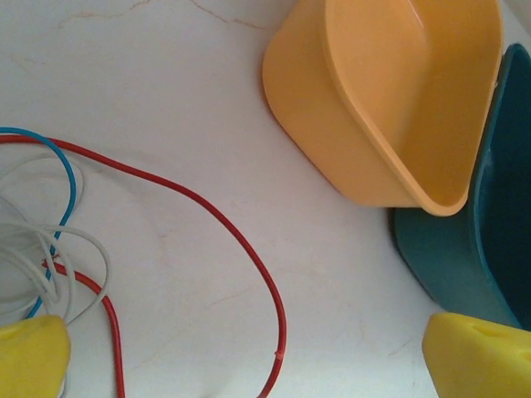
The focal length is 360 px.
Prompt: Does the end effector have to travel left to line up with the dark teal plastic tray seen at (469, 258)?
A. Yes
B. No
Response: B

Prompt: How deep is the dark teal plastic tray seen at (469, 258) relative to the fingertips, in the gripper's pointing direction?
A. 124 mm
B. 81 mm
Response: A

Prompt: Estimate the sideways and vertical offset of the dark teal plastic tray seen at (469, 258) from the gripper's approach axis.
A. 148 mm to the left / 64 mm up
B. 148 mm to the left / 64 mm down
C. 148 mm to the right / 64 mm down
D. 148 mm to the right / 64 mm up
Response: C

